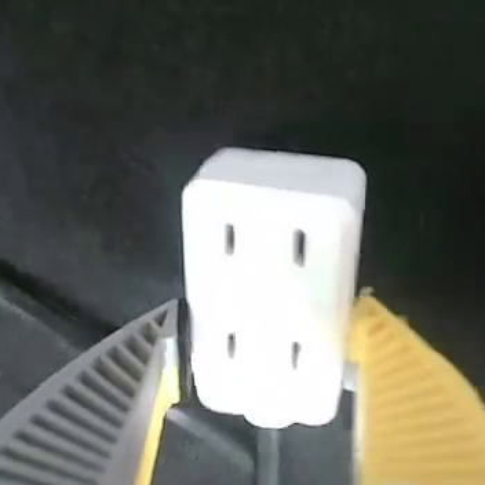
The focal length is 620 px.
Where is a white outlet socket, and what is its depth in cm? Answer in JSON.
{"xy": [273, 294], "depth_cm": 11.4}
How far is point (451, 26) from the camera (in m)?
0.11
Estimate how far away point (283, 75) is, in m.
0.12
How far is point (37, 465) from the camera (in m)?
0.09
